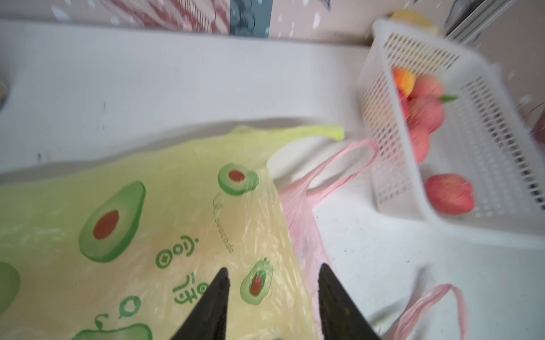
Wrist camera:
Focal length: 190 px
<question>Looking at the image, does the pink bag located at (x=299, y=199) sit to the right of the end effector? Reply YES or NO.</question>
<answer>YES.</answer>
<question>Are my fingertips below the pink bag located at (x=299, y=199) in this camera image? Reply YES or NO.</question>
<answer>YES.</answer>
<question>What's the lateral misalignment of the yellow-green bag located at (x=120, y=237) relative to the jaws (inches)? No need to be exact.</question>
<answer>5in to the left or so.</answer>
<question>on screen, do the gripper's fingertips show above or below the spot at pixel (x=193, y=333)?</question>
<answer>The gripper's fingertips appear above the spot at pixel (x=193, y=333) in the image.</answer>
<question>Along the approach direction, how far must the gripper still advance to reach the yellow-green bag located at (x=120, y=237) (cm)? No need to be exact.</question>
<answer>6cm more.</answer>
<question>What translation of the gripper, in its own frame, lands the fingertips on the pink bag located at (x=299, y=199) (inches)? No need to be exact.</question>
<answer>The gripper should go 2in to the right, 3in down and 7in forward.</answer>
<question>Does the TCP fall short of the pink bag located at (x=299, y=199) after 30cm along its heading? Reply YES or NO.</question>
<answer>NO.</answer>
